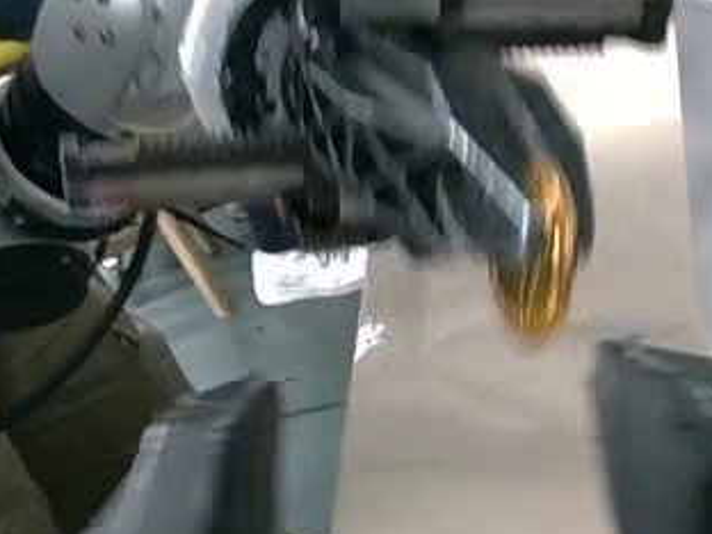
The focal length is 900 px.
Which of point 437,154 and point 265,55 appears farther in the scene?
point 265,55

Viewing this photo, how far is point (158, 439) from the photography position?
0.259 ft

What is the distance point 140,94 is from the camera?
286 mm

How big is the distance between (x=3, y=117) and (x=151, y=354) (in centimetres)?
47.1

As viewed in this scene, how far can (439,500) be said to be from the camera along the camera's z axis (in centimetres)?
31.6

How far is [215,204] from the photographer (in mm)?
174

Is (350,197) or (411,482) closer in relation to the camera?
(350,197)

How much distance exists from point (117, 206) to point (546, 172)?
0.088 metres

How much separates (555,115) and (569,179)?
1.7 cm

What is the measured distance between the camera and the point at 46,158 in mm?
320

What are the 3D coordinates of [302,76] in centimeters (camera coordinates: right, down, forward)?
(-1.0, -3.5, 17.1)

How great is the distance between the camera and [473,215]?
0.115 meters

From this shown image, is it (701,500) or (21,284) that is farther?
(21,284)

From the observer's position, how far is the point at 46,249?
13.97 inches

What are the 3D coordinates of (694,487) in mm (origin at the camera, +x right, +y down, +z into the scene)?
(28, 18, 72)

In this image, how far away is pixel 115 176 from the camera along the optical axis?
164 mm

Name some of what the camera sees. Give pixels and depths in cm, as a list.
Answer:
- gold coin [539, 247]: 10.4 cm

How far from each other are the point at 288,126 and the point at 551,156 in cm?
7.7
